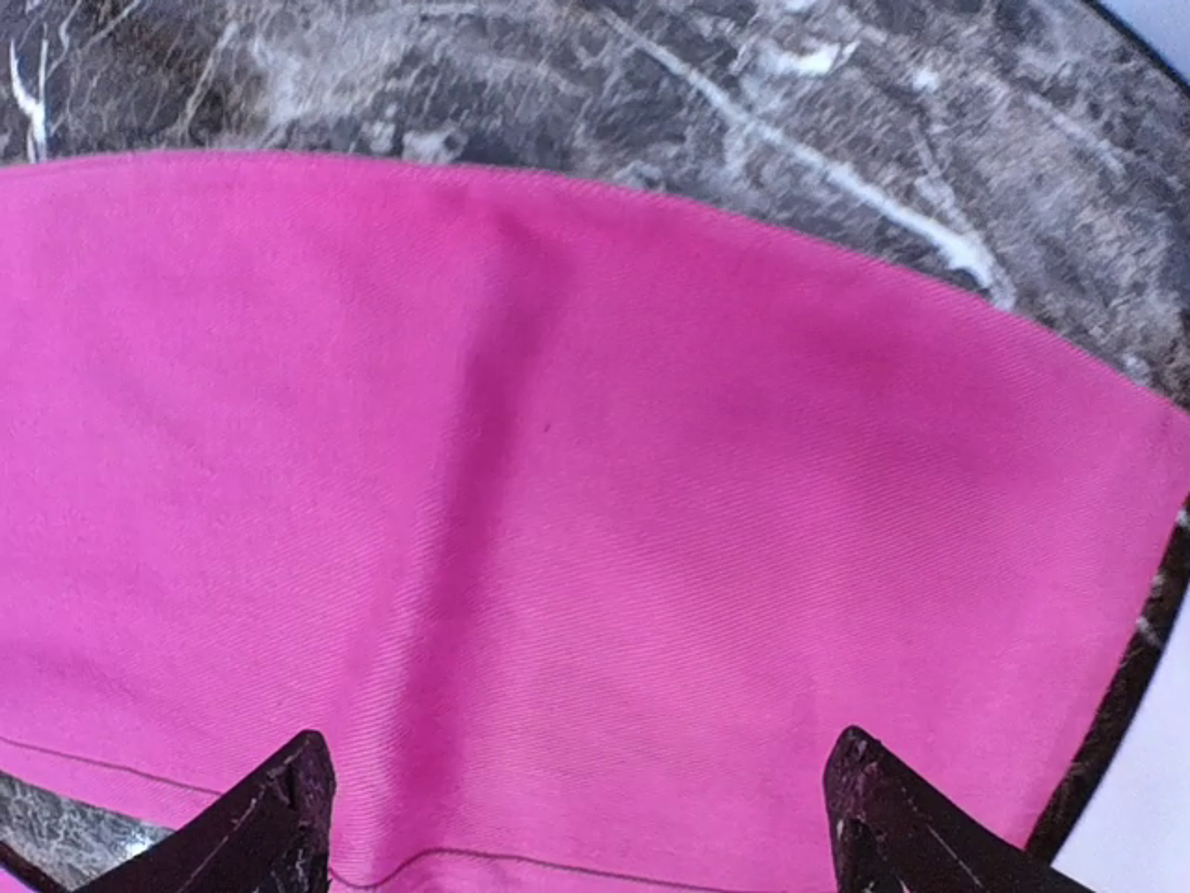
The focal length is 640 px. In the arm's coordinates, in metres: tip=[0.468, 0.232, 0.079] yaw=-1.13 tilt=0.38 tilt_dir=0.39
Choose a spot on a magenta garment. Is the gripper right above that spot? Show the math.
Magenta garment: pixel (577, 497)
Where the gripper would land: (576, 634)
Error right in the image: about 0.001 m
Error up in the image: about 0.036 m
Image right, in the arm's axes = (cos(yaw), sin(yaw)) = (cos(-1.13), sin(-1.13)) = (0.427, -0.904)
Image up, in the arm's axes = (-sin(yaw), cos(yaw)) = (0.904, 0.427)
Move = error right * image right + error up * image up = 0.001 * (0.427, -0.904) + 0.036 * (0.904, 0.427) = (0.033, 0.014) m
Target = tip + move = (0.468, 0.232) + (0.033, 0.014) = (0.501, 0.246) m
Distance to move = sqrt(0.033^2 + 0.014^2) = 0.036 m
Lined up (within 0.02 m)? 0.036 >= 0.02, so no
